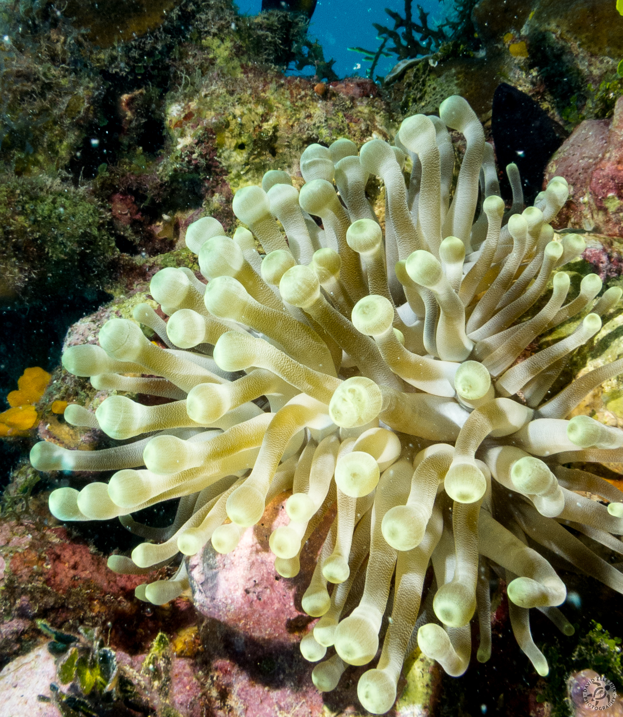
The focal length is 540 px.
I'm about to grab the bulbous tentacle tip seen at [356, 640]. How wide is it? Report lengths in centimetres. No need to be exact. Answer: Around 2cm, I'd say.
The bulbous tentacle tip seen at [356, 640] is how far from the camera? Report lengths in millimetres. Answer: Maybe 204mm.
